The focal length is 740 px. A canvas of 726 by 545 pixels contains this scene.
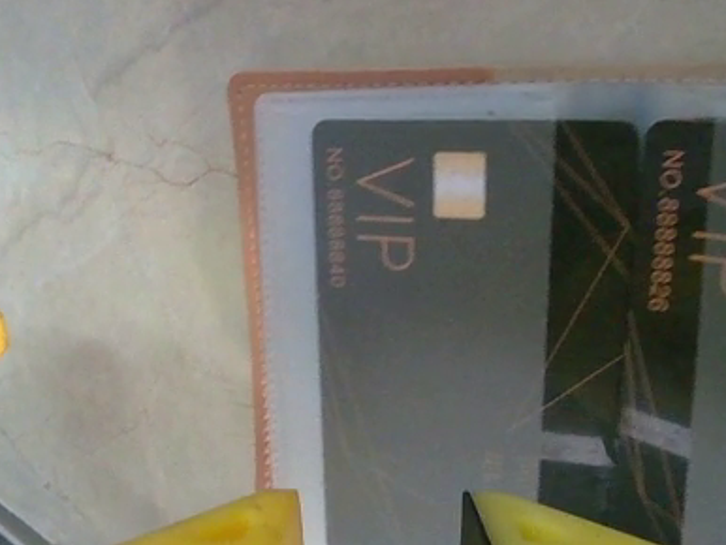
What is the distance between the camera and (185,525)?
8.1cm

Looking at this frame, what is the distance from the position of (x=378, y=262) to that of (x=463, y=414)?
32 millimetres

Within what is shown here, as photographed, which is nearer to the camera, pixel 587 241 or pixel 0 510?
pixel 587 241

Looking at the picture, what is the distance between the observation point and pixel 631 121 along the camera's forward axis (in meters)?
0.11

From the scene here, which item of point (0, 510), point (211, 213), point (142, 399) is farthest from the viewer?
point (0, 510)

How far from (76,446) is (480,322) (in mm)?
176

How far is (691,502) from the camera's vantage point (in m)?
0.12

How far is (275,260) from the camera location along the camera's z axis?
0.17m

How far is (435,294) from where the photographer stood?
0.13 m

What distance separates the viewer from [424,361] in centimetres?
13.7

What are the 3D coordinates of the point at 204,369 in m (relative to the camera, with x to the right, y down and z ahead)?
(-0.043, 0.026, 0.201)

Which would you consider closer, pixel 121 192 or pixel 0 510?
pixel 121 192

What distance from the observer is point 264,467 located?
0.639 ft

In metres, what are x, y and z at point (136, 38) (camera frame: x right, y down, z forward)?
(-0.058, -0.060, 0.188)

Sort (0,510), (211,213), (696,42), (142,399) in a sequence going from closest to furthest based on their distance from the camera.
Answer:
(696,42), (211,213), (142,399), (0,510)

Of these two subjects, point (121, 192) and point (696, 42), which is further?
point (121, 192)

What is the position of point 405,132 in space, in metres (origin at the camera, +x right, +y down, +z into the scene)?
(0.007, -0.024, 0.126)

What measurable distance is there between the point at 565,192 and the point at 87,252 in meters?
0.16

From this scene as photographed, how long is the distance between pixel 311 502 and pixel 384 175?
0.08m

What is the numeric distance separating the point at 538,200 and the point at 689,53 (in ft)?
0.11

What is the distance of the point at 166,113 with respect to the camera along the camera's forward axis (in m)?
0.19

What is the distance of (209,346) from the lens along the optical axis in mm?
197

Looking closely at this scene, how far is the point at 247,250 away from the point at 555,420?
0.287ft
